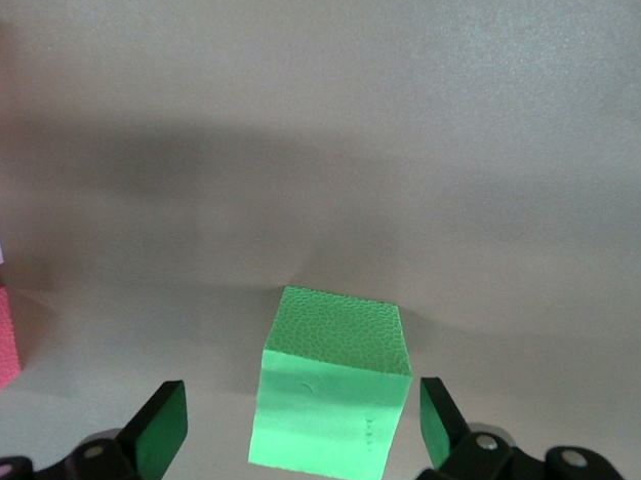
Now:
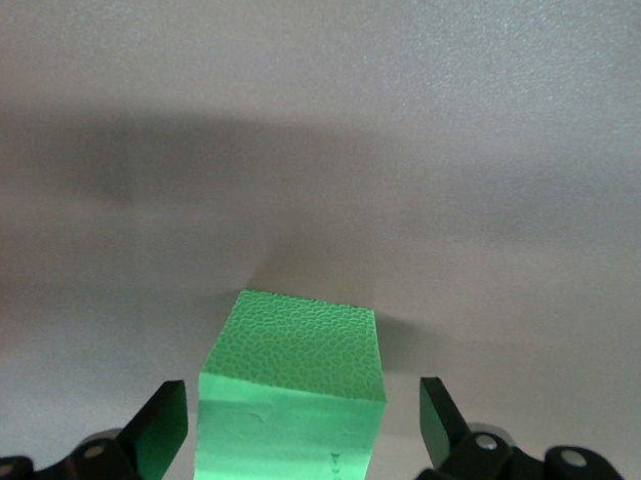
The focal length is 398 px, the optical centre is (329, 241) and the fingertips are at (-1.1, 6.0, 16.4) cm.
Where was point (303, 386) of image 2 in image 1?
[345, 362]
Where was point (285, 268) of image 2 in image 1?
[323, 268]
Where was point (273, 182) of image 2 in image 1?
[316, 194]
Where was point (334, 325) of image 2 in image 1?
[366, 317]
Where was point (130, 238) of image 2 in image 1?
[193, 238]
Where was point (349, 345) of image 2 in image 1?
[379, 332]
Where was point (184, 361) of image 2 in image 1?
[231, 347]
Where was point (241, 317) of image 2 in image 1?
[289, 308]
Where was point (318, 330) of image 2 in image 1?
[352, 320]
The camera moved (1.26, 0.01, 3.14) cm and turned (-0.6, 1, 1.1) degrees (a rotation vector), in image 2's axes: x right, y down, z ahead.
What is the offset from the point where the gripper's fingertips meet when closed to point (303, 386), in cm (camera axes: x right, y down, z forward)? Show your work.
Match in image 1: (345, 362)
Lens distortion: small
With the camera's turn undone = (345, 362) rotated by (0.6, -1, -1.1) degrees = (340, 357)
Parallax in x = 340 - 303 = 37 px
Pixels from centre = 340 - 329 = 11 px
Depth = (focal length · move right - pixels from centre · move ahead) / parallax = (398 · 1.26 - 11 · 3.14) / 37 = (501.48 - 34.54) / 37 = 466.94 / 37 = 12.6 cm
Right of the camera = (x - centre x) · depth / focal length = (303 - 329) · 12.6 / 398 = -0.8 cm
Down from the camera = (y - centre y) · depth / focal length = (386 - 241) · 12.6 / 398 = 4.6 cm
Offset = (right, down, depth) - fingertips = (-0.8, 4.6, 12.6) - (-1.1, 6.0, 16.4) = (0.3, -1.4, -3.8) cm
Between the fingers? maybe
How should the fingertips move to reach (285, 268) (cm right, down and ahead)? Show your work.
Match in image 1: (323, 268)
Lens distortion: small
With the camera's turn undone = (323, 268) rotated by (0.6, -1, -1.1) degrees = (317, 264)
Parallax in x = 317 - 285 = 32 px
Pixels from centre = 317 - 329 = -12 px
Depth = (focal length · move right - pixels from centre · move ahead) / parallax = (398 · 1.26 - (-12) · 3.14) / 32 = (501.48 - (-37.68)) / 32 = 539.16 / 32 = 16.8 cm
Right of the camera = (x - centre x) · depth / focal length = (285 - 329) · 16.8 / 398 = -1.9 cm
Down from the camera = (y - centre y) · depth / focal length = (268 - 241) · 16.8 / 398 = 1.1 cm
Offset = (right, down, depth) - fingertips = (-1.9, 1.1, 16.8) - (-1.1, 6.0, 16.4) = (-0.8, -4.9, 0.4) cm
Between the fingers? no
